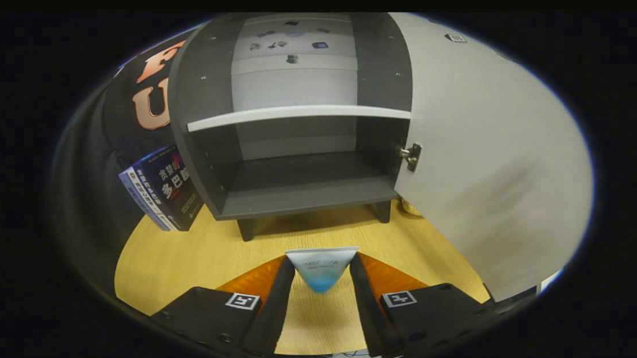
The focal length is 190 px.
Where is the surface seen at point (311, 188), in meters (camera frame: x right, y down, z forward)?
(-0.016, 0.025, 0.429)

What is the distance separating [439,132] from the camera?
246 millimetres

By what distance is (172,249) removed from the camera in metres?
0.344

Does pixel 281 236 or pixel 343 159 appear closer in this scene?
pixel 281 236

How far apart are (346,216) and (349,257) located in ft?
1.149

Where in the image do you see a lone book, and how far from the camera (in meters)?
[162, 190], 0.349 meters

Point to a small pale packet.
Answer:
(322, 269)

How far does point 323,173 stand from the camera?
19.90 inches

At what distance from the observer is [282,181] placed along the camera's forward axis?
1.502 feet

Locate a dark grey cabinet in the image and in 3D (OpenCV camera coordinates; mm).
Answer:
[299,192], at (-43, 35, 414)

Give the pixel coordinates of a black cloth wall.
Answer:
(122,136)

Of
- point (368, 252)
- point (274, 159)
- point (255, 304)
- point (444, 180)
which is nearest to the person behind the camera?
point (255, 304)

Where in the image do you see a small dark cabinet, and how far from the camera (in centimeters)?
[294,152], 63.6 centimeters

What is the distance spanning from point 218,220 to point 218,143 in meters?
0.200

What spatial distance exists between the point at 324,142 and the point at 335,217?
1.016ft

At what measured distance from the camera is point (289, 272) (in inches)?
4.88

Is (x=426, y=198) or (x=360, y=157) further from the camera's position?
(x=360, y=157)

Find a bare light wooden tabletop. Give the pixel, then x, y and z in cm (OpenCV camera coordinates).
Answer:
(180,256), at (-34.5, 20.9, 33.0)

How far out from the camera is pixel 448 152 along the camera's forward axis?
23.8 cm

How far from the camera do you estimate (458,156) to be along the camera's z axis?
21.8cm

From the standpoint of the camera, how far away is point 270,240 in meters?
0.404

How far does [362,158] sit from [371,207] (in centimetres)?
19.9

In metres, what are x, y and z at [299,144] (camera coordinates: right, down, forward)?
(-0.063, -0.134, 0.626)
